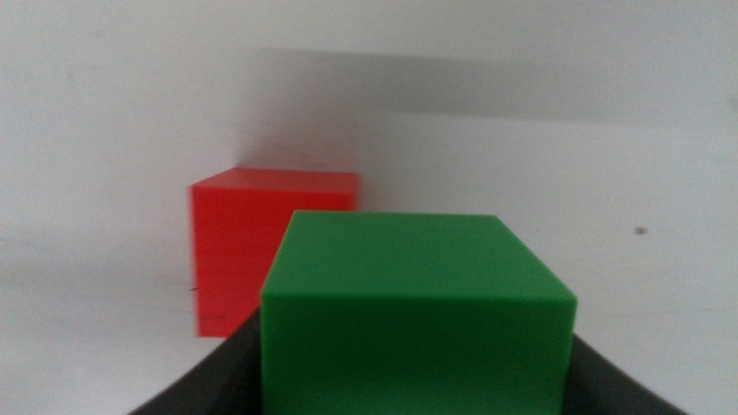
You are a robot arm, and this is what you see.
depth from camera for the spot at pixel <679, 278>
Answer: about 21.0 centimeters
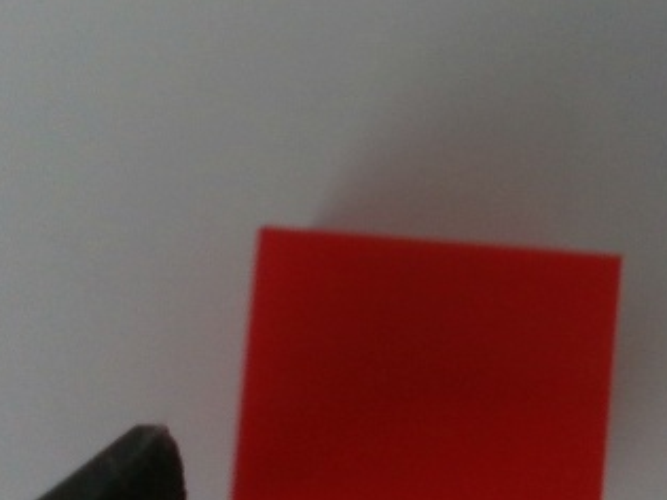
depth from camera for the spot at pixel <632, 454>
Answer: about 17.0 centimeters
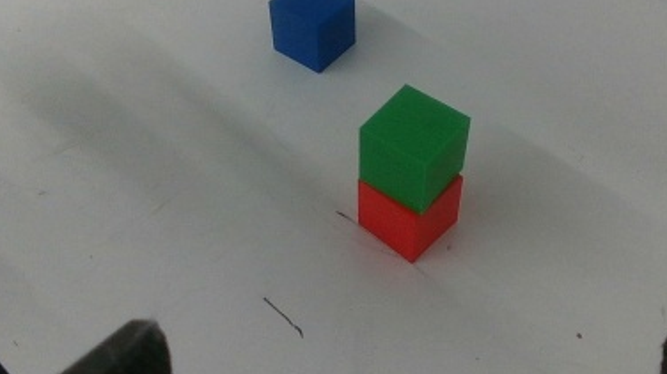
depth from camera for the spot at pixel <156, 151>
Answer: about 61.1 centimeters
